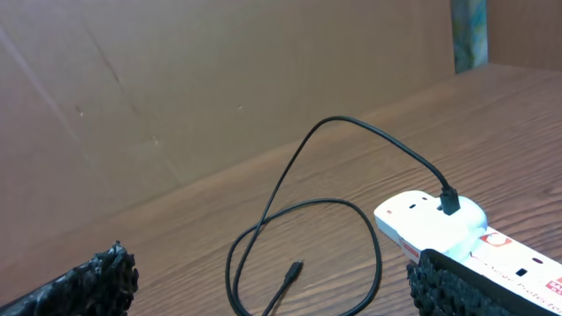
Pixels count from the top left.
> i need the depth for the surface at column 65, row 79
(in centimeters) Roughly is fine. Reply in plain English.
Maybe 53 cm.
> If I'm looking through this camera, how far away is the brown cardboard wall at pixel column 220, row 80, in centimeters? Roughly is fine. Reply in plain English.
It's 58 cm away.
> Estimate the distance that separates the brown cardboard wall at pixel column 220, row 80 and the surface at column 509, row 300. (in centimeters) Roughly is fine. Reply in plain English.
Around 57 cm, point to point.
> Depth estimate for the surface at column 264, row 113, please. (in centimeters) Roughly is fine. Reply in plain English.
Roughly 61 cm from the viewpoint.
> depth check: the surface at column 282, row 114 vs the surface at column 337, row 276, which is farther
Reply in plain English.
That's the surface at column 282, row 114.
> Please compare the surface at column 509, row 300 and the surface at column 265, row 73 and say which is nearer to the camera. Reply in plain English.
The surface at column 509, row 300 is closer.
